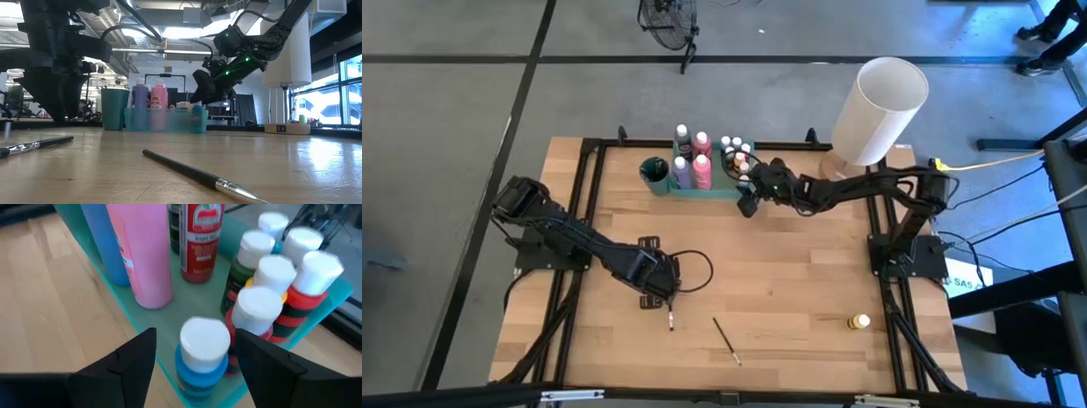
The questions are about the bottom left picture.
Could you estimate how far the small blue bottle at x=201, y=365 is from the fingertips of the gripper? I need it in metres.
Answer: 0.018 m.
